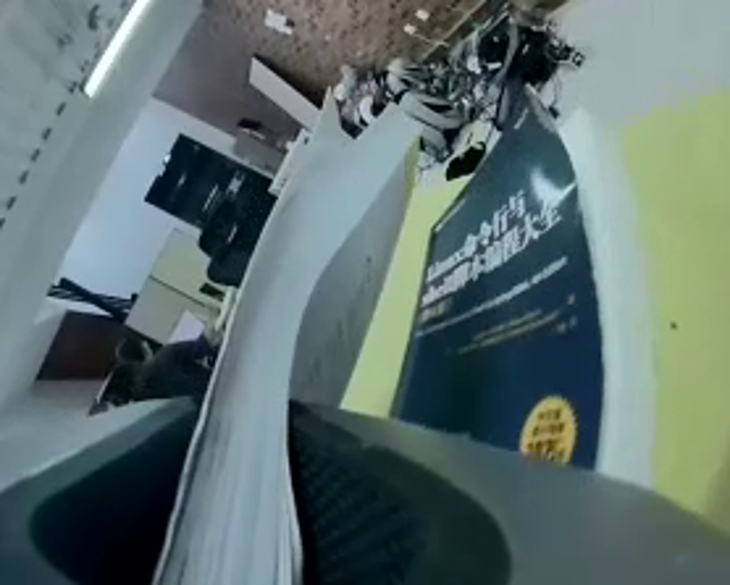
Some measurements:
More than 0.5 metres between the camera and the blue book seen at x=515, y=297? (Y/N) N.
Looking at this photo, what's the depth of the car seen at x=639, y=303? I'd need a view that shows the car, and this one doesn't.
